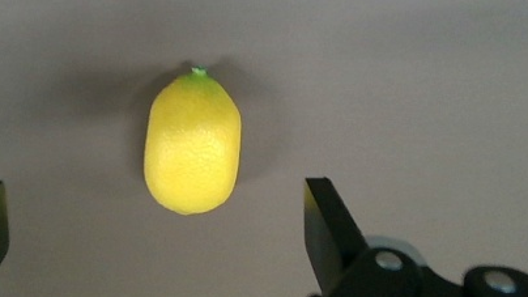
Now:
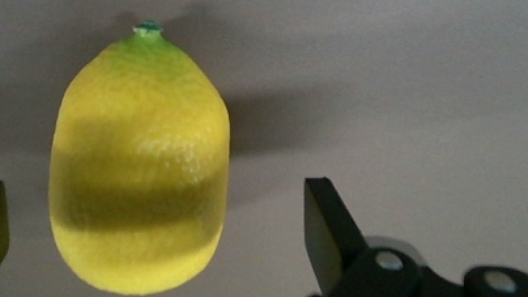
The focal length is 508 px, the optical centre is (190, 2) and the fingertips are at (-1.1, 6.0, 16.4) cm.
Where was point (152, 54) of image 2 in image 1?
[202, 82]
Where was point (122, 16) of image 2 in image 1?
[185, 62]
